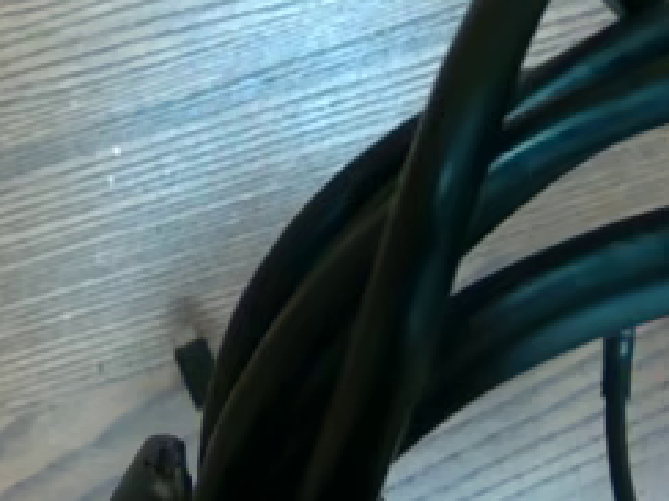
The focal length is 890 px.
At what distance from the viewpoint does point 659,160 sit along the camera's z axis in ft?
1.081

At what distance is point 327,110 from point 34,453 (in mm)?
161

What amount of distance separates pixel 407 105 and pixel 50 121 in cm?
12.8

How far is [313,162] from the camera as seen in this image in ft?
1.046

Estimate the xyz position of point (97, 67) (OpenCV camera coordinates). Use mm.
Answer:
(-85, -66, 310)

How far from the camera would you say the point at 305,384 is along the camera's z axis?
7.2 centimetres

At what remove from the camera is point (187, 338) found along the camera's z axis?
318 mm

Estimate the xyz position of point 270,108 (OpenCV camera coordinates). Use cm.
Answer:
(-2.4, -5.1, 31.6)

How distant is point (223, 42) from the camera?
0.313 metres

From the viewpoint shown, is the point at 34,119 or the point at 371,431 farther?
the point at 34,119

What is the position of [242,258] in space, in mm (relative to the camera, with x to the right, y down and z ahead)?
(-33, 3, 318)

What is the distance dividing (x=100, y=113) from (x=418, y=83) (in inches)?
4.51

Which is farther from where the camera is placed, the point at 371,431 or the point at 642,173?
the point at 642,173

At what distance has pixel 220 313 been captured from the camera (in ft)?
1.044

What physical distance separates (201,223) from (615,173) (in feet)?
0.493

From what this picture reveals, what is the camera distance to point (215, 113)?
0.315 m

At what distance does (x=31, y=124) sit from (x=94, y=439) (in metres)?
0.115

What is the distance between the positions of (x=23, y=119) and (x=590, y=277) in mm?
271

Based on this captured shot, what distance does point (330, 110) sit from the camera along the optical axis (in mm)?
318

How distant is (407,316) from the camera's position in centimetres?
6.8

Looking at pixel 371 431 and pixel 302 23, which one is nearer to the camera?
pixel 371 431
